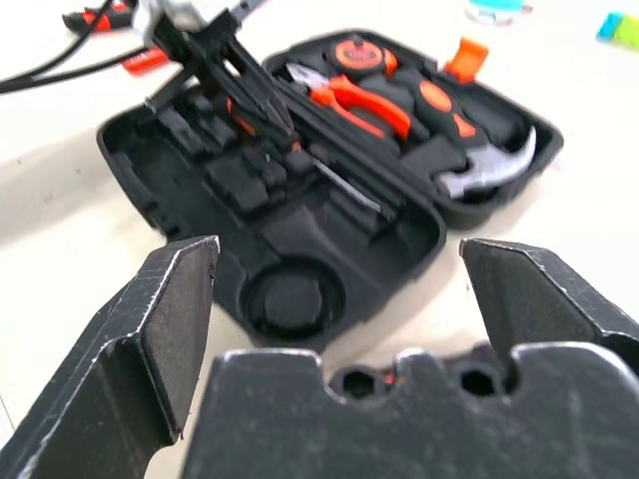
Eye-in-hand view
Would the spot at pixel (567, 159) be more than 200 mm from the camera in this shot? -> yep
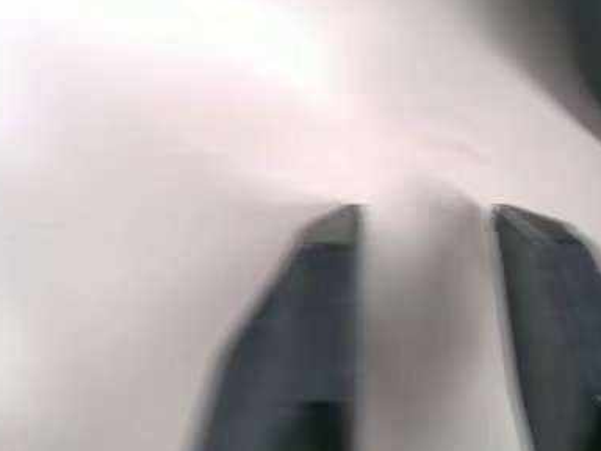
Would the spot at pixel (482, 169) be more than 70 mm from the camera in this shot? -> yep
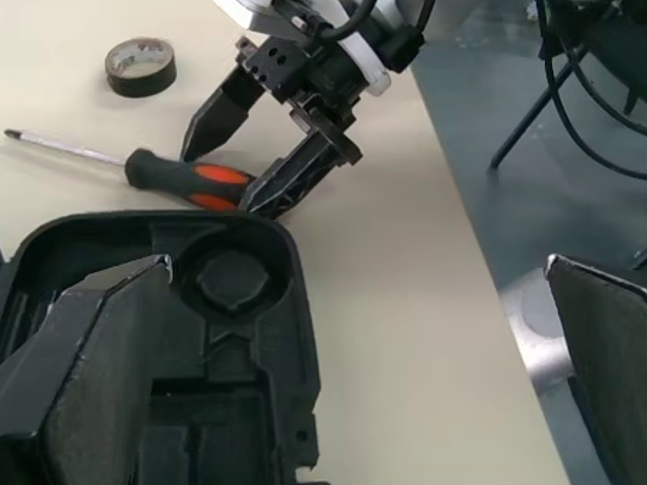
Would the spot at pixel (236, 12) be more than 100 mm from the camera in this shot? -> yep
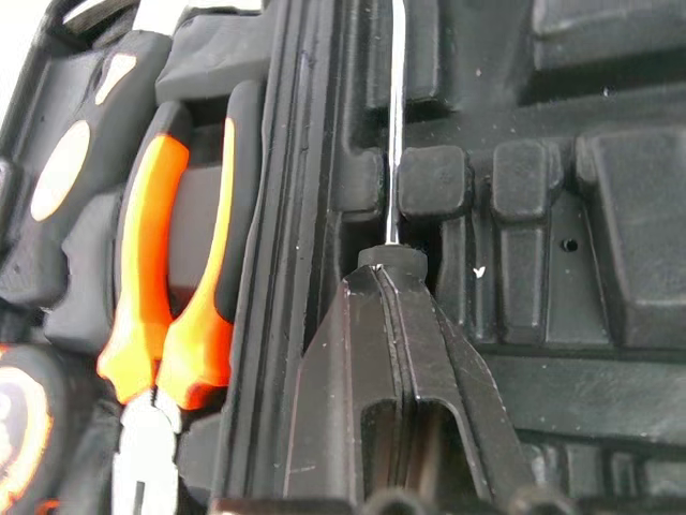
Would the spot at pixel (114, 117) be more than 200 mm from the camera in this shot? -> nope
